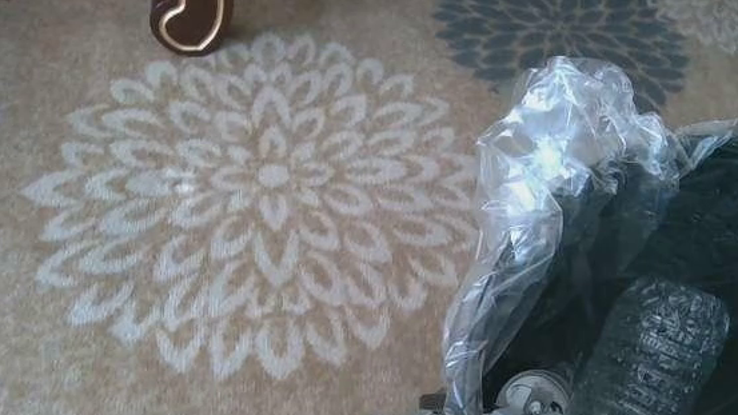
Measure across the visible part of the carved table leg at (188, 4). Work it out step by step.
True span ≈ 8.6 cm
Opposite edges: (152, 4), (231, 4)
Span in the image = 231 − 152 = 79 px
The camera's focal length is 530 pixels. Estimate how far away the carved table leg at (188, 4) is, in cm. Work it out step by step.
Distance = focal length × true span / span in the image = 530 × 8.6 / 79 = 57.7 cm
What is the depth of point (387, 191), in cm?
56.7
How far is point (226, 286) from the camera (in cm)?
48.8
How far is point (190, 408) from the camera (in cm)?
43.2
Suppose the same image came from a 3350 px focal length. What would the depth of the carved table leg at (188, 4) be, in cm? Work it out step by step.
Distance = focal length × true span / span in the image = 3350 × 8.6 / 79 = 364.7 cm
